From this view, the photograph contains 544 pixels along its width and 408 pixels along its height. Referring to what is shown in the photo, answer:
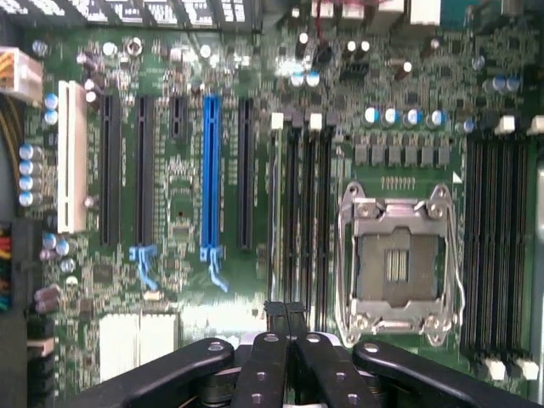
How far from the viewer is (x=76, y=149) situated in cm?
19.5

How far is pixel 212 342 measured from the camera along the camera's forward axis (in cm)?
10.3

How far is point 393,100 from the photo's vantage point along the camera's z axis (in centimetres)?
21.2

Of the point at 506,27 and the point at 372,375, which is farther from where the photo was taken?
the point at 506,27

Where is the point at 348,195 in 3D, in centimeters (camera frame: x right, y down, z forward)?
(4.8, -0.8, 21.1)

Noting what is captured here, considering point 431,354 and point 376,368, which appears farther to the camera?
point 431,354

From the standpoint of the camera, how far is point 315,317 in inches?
8.29

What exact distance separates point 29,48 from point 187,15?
101 mm

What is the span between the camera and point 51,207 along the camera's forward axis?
8.07 inches

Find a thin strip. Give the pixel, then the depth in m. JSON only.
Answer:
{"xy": [274, 213], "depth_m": 0.210}

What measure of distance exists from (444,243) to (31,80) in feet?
0.88

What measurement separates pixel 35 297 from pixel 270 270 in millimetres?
140

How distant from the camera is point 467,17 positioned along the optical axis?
0.21 metres

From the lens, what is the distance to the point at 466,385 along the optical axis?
0.08 metres

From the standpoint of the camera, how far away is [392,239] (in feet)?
0.69

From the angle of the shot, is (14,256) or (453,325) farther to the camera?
(453,325)

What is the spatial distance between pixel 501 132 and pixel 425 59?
0.211 feet

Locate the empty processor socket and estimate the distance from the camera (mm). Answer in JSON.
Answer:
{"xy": [399, 259], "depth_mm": 211}

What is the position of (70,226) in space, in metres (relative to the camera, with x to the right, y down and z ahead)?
(-0.116, 0.011, 0.192)
